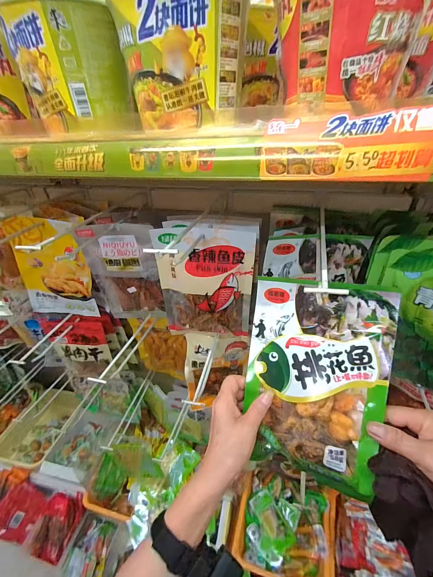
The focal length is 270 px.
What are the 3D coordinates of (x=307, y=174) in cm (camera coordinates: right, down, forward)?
(7.7, -9.6, 23.0)

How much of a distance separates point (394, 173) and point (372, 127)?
40 millimetres

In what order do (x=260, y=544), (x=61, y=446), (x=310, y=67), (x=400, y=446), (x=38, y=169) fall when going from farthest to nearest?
(x=61, y=446)
(x=260, y=544)
(x=38, y=169)
(x=400, y=446)
(x=310, y=67)

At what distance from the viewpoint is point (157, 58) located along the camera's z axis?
24.4cm

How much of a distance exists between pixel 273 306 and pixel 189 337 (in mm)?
337

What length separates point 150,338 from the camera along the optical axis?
776 mm

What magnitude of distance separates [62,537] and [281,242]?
138.3 centimetres

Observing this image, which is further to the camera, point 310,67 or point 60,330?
point 60,330

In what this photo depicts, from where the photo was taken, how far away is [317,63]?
230 millimetres

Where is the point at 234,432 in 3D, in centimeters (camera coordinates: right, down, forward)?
(2.2, 17.1, 32.2)

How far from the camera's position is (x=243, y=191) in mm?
549

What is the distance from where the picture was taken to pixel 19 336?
0.979 metres

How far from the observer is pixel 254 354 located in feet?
1.257

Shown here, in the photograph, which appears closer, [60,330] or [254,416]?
[254,416]

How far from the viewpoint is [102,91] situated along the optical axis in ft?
1.012

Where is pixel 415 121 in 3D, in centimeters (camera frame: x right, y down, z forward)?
(14.9, -12.6, 20.4)

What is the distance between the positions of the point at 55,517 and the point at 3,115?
1368 mm

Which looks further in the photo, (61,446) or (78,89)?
(61,446)

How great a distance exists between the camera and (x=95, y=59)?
0.954 feet

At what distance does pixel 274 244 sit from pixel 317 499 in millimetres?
1020

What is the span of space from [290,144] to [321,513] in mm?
1195

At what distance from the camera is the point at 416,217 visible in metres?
0.476

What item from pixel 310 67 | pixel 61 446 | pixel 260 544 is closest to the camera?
pixel 310 67
